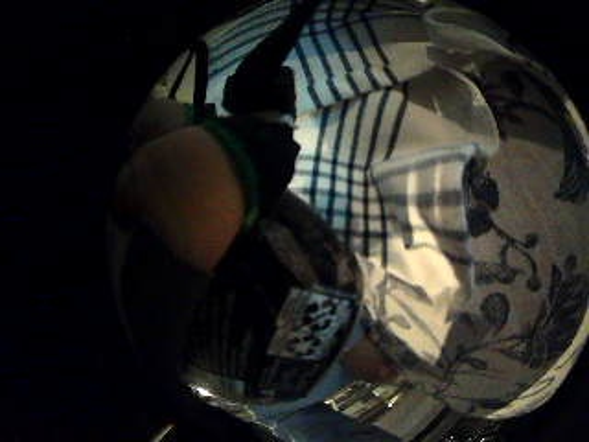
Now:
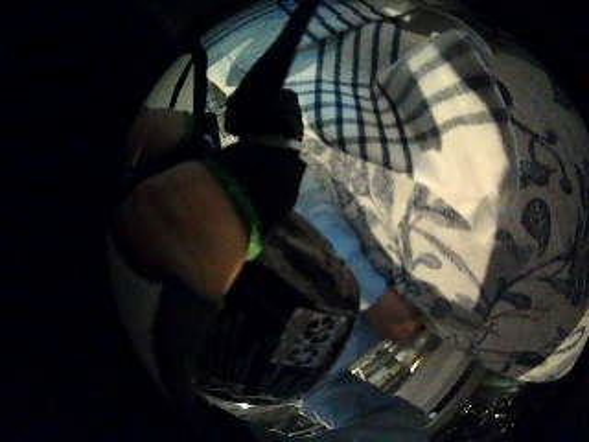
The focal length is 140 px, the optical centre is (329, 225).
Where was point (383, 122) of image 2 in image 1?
[369, 213]
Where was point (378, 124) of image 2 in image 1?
[364, 215]
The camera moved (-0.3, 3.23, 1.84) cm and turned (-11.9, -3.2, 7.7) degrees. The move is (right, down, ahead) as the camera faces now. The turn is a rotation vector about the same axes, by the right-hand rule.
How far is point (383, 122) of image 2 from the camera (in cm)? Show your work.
In image 1: (369, 213)
Lens distortion: too large to triangulate
Estimated depth ≈ 6.8 cm
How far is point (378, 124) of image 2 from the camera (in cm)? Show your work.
In image 1: (364, 215)
Lens distortion: too large to triangulate
Estimated depth ≈ 6.8 cm
